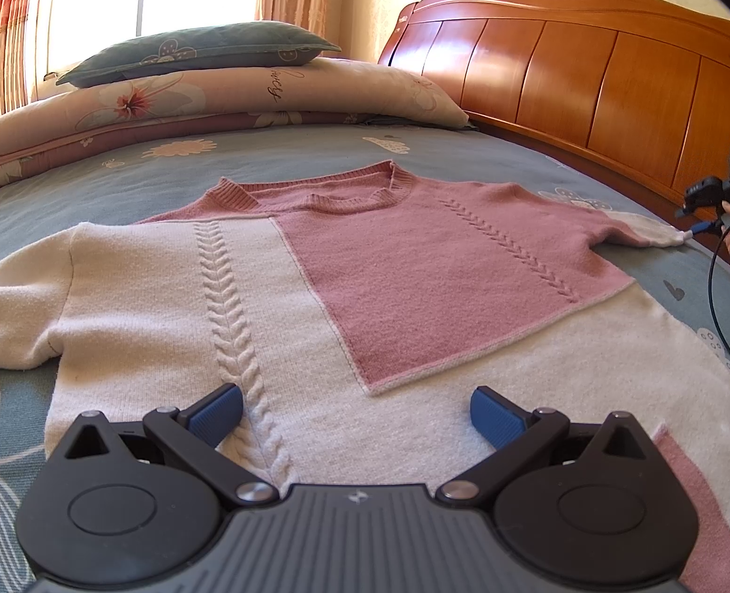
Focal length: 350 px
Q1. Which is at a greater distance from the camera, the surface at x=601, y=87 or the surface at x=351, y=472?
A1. The surface at x=601, y=87.

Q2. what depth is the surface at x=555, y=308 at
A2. 21.3 cm.

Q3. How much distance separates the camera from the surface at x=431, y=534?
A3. 4.7 cm.

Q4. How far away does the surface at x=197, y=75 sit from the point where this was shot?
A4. 60.4 cm.

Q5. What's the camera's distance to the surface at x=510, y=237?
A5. 29.7 cm.

